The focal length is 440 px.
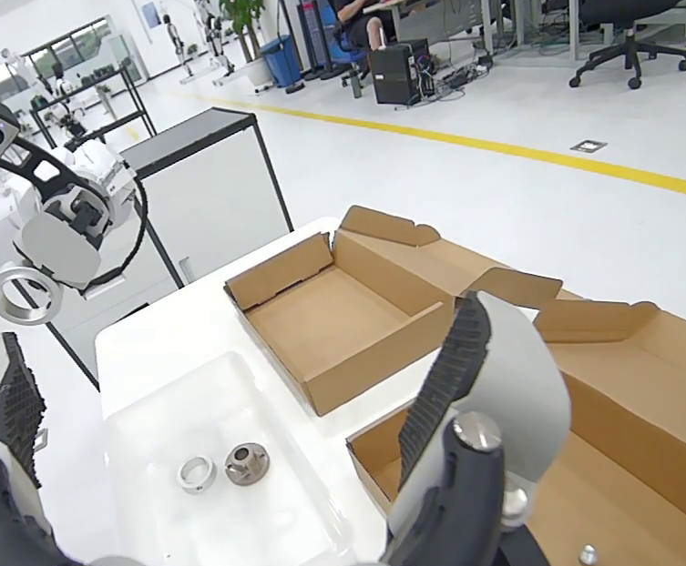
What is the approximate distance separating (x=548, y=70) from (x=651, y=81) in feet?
2.561

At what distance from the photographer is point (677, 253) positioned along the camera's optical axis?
1740 mm

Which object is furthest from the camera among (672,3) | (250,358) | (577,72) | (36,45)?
(36,45)

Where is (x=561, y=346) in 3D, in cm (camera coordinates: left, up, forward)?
(-24.3, -7.3, 54.1)

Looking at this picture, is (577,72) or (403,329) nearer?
(403,329)

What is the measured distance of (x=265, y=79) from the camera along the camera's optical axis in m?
5.438

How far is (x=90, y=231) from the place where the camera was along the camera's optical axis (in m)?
0.342

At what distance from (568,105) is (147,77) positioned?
17.114 feet

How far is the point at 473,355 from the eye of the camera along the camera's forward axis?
94 mm

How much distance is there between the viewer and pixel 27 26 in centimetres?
500.7

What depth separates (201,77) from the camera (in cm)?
584.2

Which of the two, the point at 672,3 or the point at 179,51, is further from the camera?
the point at 179,51

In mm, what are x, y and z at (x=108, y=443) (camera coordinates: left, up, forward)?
(349, -241, 584)

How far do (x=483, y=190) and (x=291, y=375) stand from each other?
6.911 feet

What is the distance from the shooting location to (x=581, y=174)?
2.329 metres

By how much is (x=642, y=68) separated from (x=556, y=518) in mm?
3629

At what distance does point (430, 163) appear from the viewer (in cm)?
286.6

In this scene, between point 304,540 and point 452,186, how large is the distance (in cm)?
236.0

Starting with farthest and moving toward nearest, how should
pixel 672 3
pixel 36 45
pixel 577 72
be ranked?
pixel 36 45, pixel 577 72, pixel 672 3

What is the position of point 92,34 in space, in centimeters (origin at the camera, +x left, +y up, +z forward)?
(326.2, 329.6, 529.8)

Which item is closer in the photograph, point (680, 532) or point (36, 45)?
point (680, 532)

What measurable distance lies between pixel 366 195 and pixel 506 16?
2.917 m

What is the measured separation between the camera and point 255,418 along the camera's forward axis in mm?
578
